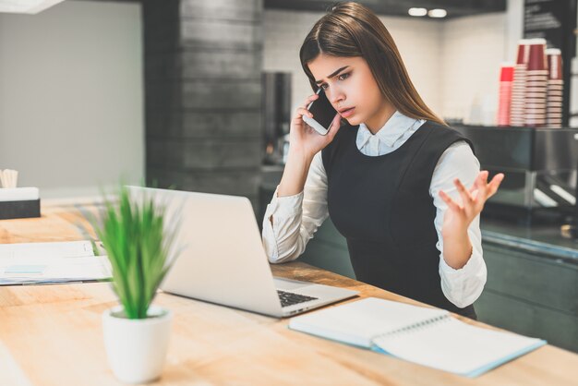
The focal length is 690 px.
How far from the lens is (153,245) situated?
1032 mm

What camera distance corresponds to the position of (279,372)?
1.14 meters

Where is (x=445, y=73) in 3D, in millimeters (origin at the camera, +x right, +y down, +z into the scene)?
(1559, -1191, 6922)

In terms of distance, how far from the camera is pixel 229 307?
1.50 m

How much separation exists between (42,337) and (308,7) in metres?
4.82

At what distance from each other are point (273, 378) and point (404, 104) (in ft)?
3.51

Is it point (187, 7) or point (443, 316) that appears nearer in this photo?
point (443, 316)

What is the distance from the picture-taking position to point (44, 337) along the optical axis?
1.33 metres

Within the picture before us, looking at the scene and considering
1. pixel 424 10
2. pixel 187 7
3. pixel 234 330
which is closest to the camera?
pixel 234 330

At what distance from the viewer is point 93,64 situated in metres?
5.11

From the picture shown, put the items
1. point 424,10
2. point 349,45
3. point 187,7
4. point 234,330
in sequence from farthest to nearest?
point 424,10 > point 187,7 > point 349,45 > point 234,330

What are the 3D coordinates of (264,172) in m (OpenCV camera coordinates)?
(-0.19, -0.16, 5.30)

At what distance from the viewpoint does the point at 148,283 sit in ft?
3.46

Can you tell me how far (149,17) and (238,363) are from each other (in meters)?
4.42

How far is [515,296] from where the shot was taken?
2955mm

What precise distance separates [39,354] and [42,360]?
37 millimetres

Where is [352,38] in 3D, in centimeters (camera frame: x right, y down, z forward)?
(17, -42, 187)

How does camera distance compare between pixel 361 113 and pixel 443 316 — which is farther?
pixel 361 113

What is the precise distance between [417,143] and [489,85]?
495cm

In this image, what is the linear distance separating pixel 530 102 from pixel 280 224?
5.47ft

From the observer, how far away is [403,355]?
46.4 inches

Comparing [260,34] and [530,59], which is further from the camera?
[260,34]

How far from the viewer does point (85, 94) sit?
202 inches
